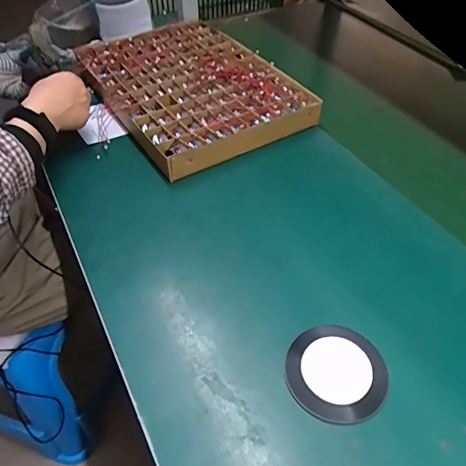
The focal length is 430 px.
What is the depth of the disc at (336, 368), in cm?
43.1
